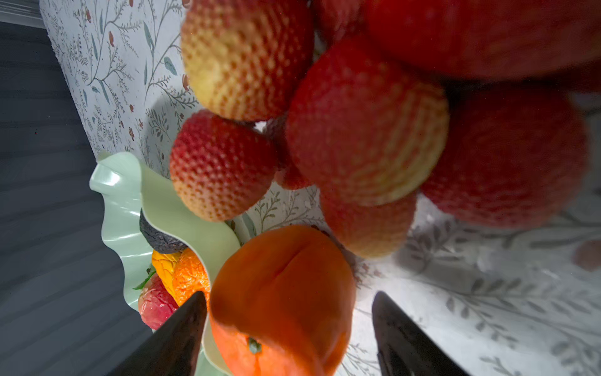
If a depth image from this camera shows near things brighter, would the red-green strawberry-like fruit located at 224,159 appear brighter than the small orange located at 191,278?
yes
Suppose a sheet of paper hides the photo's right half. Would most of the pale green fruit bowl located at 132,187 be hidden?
no
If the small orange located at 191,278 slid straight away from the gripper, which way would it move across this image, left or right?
left
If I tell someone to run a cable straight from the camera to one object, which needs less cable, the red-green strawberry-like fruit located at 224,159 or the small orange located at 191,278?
the red-green strawberry-like fruit
